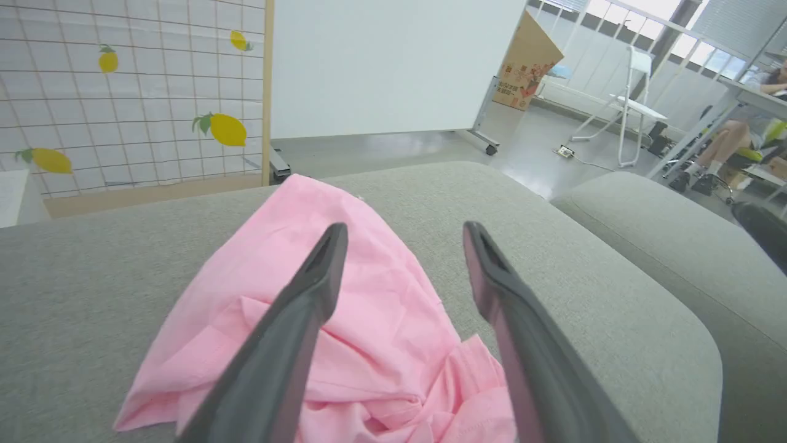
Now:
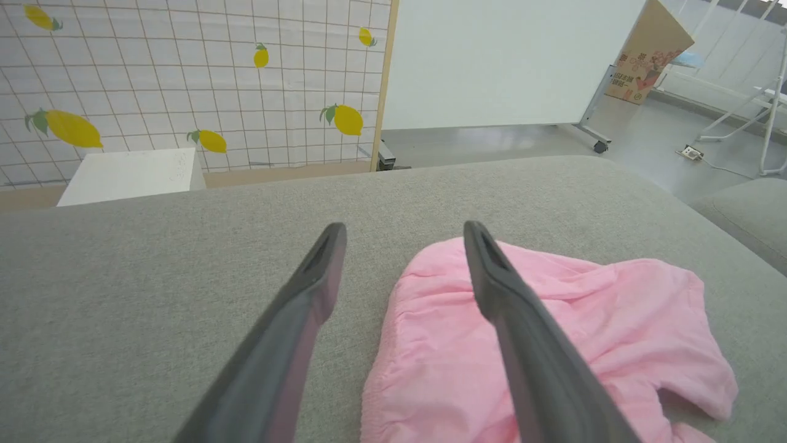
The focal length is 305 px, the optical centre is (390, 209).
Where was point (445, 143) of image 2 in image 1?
[347, 150]
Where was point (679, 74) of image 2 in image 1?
[554, 84]
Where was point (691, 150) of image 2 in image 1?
[565, 149]
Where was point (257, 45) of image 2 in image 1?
[101, 47]
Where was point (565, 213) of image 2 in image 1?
[431, 226]
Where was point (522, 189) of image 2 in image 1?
[392, 204]
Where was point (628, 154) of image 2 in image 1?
[514, 155]
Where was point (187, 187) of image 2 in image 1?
[14, 220]
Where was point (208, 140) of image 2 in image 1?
[45, 160]
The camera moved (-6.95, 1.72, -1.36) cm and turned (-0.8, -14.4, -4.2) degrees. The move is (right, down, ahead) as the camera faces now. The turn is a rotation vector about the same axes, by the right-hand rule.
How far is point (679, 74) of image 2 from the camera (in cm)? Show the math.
Same point in image 1: (554, 84)
Lens distortion: too large to triangulate
Depth ≈ 274.0 cm
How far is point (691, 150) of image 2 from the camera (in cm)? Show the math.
Same point in image 1: (565, 149)
Lens distortion: too large to triangulate
Depth ≈ 169.6 cm
